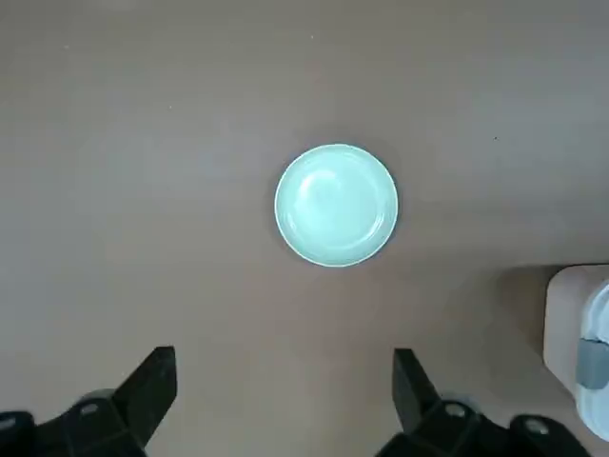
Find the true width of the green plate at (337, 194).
199 millimetres
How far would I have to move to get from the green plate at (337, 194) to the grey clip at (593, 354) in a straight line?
412 millimetres
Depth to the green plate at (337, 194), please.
611 millimetres
